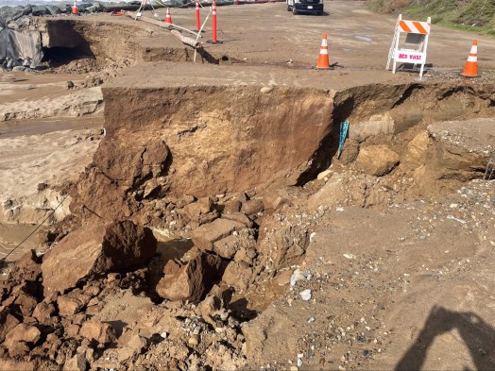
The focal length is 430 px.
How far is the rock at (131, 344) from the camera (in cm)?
331.4
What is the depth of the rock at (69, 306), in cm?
425.8
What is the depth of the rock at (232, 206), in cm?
650.0
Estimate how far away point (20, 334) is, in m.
3.697
